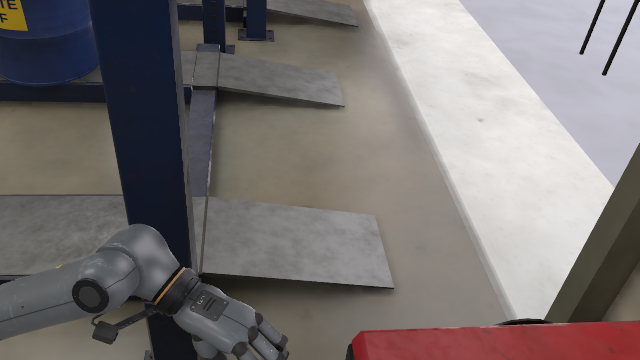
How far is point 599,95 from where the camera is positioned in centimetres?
394.8

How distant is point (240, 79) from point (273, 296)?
164.9cm

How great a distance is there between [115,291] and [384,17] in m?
4.520

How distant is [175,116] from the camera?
3.957 ft

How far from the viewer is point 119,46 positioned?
42.94 inches

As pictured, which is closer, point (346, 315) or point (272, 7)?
point (346, 315)

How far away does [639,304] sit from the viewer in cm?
147.0

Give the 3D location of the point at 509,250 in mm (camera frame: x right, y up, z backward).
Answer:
(901, -335, -2582)

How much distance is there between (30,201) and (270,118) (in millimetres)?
1438

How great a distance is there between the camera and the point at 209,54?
11.847 feet

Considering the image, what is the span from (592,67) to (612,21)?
4.102 feet

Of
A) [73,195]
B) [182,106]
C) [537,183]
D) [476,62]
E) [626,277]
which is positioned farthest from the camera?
[476,62]

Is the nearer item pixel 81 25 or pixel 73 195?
pixel 73 195

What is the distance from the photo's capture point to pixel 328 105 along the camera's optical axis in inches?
137.99

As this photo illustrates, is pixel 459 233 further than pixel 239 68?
No

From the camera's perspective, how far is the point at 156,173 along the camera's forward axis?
1.295 m

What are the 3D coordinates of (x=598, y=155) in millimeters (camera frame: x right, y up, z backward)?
(1698, 149, -3310)

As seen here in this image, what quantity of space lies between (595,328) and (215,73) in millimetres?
2966

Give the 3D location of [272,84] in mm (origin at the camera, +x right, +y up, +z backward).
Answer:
(-304, 610, -3470)

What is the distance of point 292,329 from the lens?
6.975 ft

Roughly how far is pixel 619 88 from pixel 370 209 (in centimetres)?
253.7

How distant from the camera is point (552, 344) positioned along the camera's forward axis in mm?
755

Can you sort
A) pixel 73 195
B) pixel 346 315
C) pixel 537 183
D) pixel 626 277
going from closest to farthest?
pixel 626 277 → pixel 346 315 → pixel 73 195 → pixel 537 183
